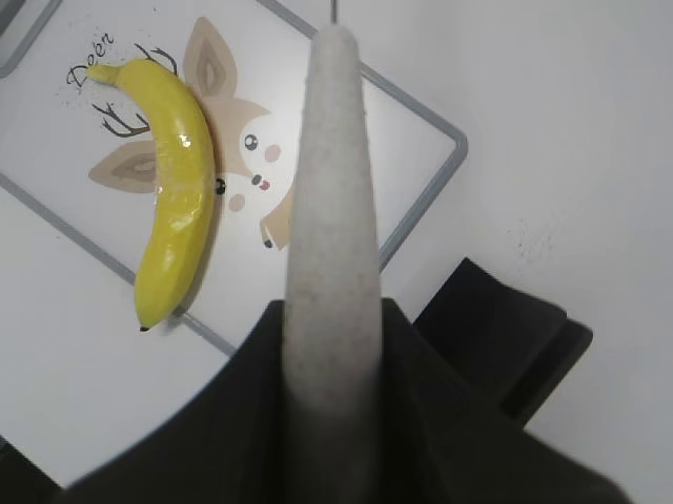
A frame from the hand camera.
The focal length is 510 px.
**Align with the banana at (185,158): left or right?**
To line up with the banana at (185,158), the gripper must shift left.

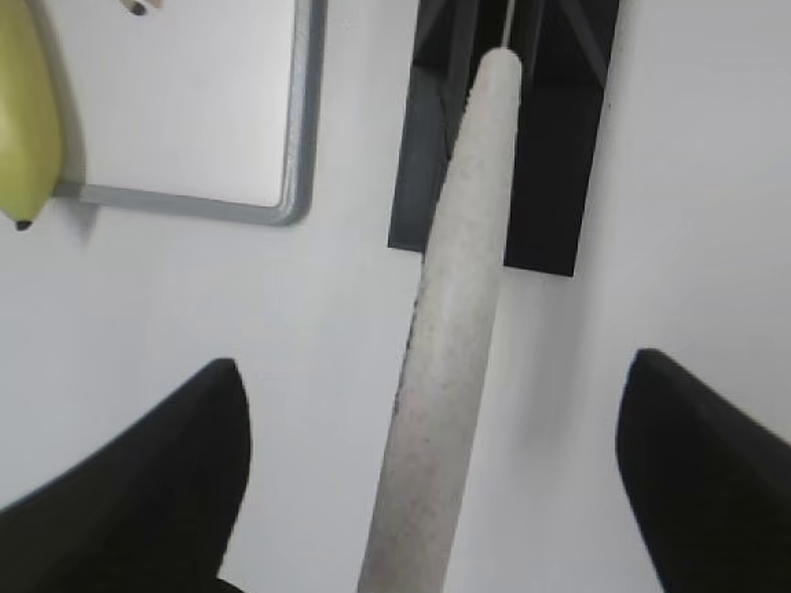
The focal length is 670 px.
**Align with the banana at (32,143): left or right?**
To line up with the banana at (32,143), the gripper must shift left.

